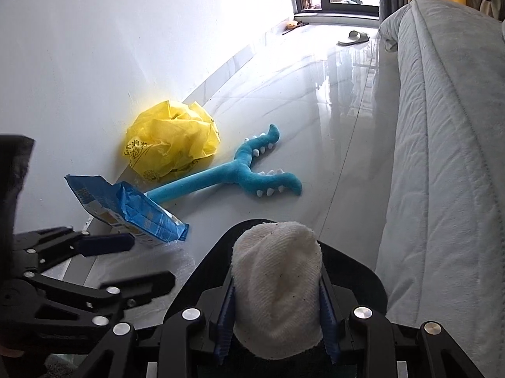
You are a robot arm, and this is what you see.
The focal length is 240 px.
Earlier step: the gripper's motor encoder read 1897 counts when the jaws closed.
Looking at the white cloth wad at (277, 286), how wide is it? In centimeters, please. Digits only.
3.6

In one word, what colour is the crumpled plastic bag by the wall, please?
Yellow

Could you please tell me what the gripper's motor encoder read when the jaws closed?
The gripper's motor encoder read 1897 counts when the jaws closed.

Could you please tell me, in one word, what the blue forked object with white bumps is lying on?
Floor

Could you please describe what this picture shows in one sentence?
A gripper holds a wadded white cloth in a room with a shiny tiled floor, where a yellow plastic bag, a blue packet and a blue forked object with white bumps lie near the wall, beside a bed-like surface with a pale quilted cover.

